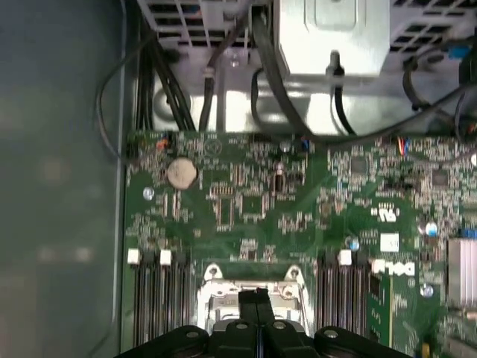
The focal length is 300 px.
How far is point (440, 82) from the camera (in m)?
0.224
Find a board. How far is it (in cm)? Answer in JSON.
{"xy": [346, 230], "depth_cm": 20.5}
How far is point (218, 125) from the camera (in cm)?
22.2
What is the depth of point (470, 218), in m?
0.206
